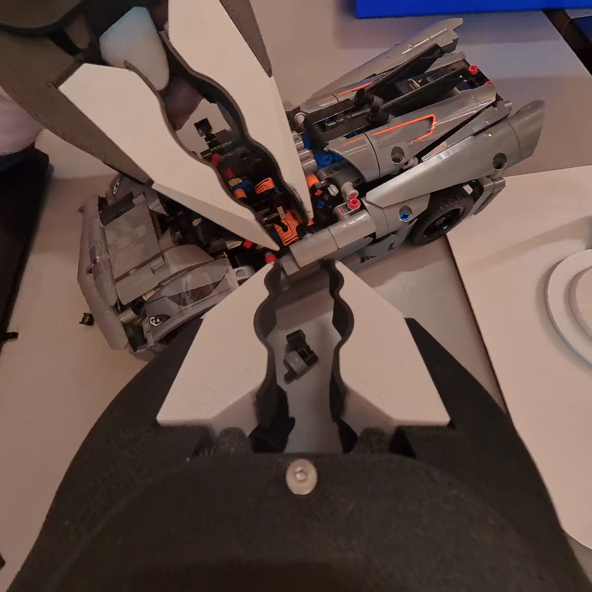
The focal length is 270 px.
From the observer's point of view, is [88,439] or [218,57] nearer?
[88,439]

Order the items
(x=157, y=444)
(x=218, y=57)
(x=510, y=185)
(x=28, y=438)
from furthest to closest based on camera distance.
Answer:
(x=510, y=185) > (x=28, y=438) > (x=218, y=57) > (x=157, y=444)

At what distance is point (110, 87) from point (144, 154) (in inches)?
0.93

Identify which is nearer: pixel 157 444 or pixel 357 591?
pixel 357 591

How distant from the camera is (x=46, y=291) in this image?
21.2cm

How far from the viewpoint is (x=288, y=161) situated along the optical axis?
0.128 metres

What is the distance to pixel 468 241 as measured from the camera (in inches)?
7.39

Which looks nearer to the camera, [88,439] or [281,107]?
[88,439]

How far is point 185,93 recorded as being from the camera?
14.9 cm

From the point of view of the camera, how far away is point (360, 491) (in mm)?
48

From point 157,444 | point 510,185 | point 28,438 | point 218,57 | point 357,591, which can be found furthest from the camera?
point 510,185

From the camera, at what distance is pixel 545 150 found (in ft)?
0.689

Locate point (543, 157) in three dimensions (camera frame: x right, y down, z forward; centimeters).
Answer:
(20.1, -11.2, 20.8)

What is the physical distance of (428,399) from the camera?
0.220 ft

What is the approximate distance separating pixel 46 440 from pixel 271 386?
0.191 metres

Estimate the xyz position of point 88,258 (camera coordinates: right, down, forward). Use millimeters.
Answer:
(-126, -23, 170)

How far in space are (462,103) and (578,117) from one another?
0.168m

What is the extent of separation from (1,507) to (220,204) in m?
0.217

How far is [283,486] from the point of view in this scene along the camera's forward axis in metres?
0.049

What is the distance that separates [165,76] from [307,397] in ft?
0.609

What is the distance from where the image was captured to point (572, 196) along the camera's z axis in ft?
0.624

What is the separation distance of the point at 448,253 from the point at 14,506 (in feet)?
1.027

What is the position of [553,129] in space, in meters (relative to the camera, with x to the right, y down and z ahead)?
(0.217, -0.140, 0.216)
